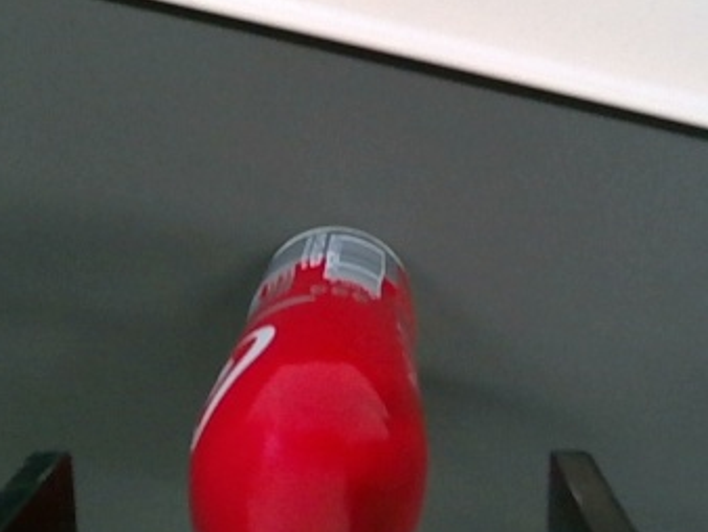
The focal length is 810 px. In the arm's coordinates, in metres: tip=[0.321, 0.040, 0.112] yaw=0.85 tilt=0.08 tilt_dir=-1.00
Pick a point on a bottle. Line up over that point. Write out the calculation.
Bottle: pixel (306, 453)
Where the gripper would land: (302, 466)
Error right in the picture: about 0.000 m
Error up in the picture: about 0.001 m
Picture right, in the arm's axes = (cos(yaw), sin(yaw)) = (cos(0.85), sin(0.85)) = (0.660, 0.751)
Picture up, in the arm's axes = (-sin(yaw), cos(yaw)) = (-0.751, 0.660)
Move = error right * picture right + error up * picture up = 0.000 * (0.660, 0.751) + 0.001 * (-0.751, 0.660) = (-0.001, 0.001) m
New position = tip + move = (0.321, 0.040) + (-0.001, 0.001) = (0.320, 0.041) m
Length of the move = sqrt((-0.001)^2 + 0.001^2) = 0.001 m
Already lined up (within 0.02 m)? 0.001 < 0.02, so yes
